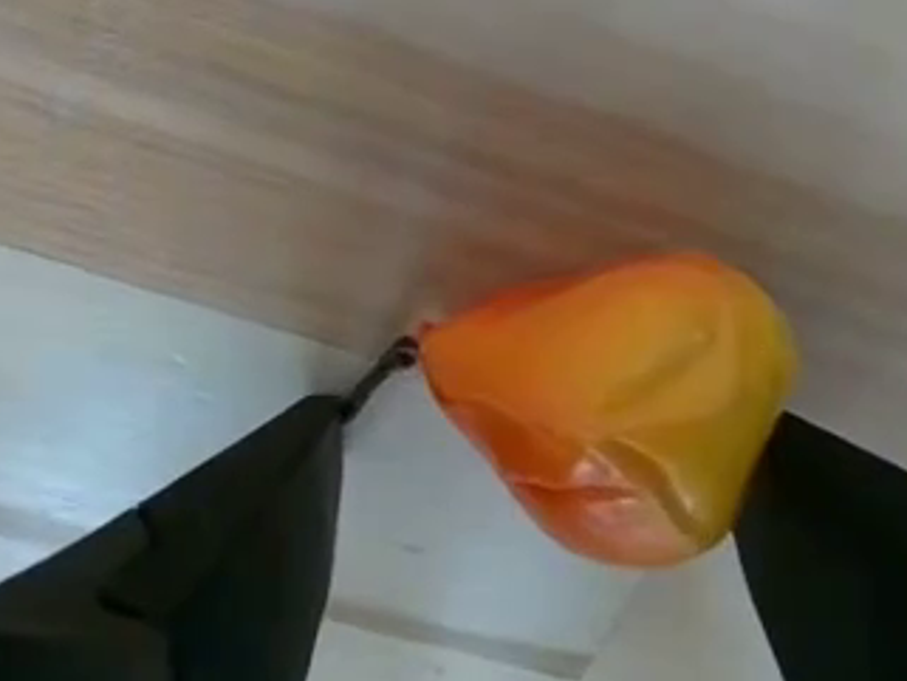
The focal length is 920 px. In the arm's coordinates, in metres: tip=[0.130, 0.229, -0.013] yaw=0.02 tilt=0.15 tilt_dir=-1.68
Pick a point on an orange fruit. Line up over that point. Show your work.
Orange fruit: pixel (617, 408)
Going straight down, the gripper lands at: (538, 429)
Error right in the image ~ 0.005 m
Error up in the image ~ 0.017 m
Image right, in the arm's axes = (cos(yaw), sin(yaw)) = (cos(0.02), sin(0.02)) = (1.000, 0.020)
Image up, in the arm's axes = (-sin(yaw), cos(yaw)) = (-0.020, 1.000)
Move = error right * image right + error up * image up = 0.005 * (1.000, 0.020) + 0.017 * (-0.020, 1.000) = (0.005, 0.017) m
Target = tip + move = (0.130, 0.229) + (0.005, 0.017) = (0.135, 0.246) m
Length of the move = sqrt(0.005**2 + 0.017**2) = 0.018 m
Already lined up (within 0.02 m)? 0.018 < 0.02, so yes
